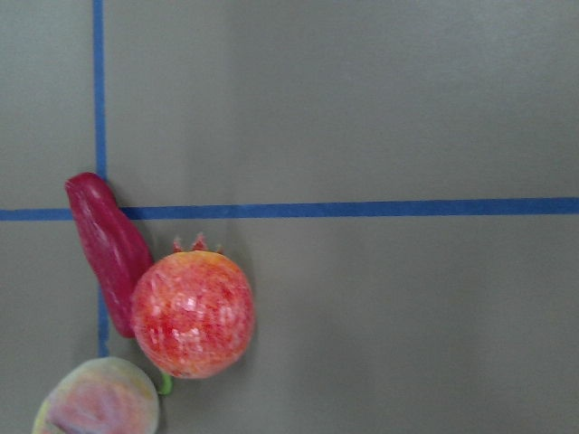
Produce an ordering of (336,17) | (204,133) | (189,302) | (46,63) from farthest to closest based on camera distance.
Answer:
(46,63) > (204,133) > (336,17) > (189,302)

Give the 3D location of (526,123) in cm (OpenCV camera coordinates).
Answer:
(14.5, -5.7, 25.6)

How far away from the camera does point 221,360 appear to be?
0.799ft

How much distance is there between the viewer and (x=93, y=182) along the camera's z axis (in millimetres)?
323

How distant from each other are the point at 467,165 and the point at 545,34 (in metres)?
0.091

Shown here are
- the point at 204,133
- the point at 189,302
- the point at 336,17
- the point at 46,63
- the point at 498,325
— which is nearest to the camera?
the point at 189,302

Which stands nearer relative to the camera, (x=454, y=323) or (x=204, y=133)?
(x=454, y=323)

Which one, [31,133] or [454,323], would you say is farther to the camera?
[31,133]

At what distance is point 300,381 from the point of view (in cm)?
29.2

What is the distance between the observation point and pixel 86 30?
0.346 metres

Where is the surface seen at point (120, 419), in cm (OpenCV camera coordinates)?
(-10.9, 13.2, 26.9)

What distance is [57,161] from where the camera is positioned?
0.352m

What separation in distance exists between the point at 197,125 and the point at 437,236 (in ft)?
0.624

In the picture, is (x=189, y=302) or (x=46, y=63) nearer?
(x=189, y=302)

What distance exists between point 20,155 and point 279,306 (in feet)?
0.867

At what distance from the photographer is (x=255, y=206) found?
302 millimetres

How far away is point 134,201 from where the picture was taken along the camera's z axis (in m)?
0.331

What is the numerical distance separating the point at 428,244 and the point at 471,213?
3.3 centimetres

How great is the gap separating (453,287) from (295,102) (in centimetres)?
16.4

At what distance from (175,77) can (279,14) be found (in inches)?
3.62

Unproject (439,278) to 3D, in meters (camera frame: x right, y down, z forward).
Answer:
(0.096, 0.040, 0.268)

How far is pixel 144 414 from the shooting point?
279 mm

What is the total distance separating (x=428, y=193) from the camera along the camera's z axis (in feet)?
0.888
